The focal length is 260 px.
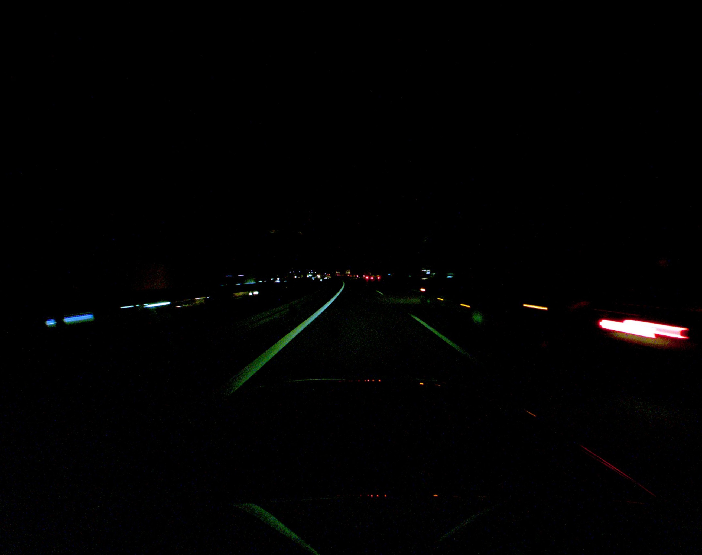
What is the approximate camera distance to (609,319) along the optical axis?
3037mm

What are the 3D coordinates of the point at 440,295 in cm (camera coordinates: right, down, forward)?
(297, 68, 925)

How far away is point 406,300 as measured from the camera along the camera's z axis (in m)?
16.5

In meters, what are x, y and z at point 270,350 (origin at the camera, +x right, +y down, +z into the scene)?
(-1.82, 1.57, 5.62)

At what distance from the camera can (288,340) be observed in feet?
21.2

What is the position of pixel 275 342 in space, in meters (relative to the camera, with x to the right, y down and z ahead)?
(-1.89, 1.56, 6.18)

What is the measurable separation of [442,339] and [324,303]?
31.9 feet

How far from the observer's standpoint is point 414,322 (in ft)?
28.3

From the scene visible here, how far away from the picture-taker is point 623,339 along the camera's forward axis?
290 cm

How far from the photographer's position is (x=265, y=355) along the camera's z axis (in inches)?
204

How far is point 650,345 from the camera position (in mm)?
2924

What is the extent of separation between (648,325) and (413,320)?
6.55 meters

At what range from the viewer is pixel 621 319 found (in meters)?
2.91

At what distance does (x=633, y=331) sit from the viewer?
2901 mm
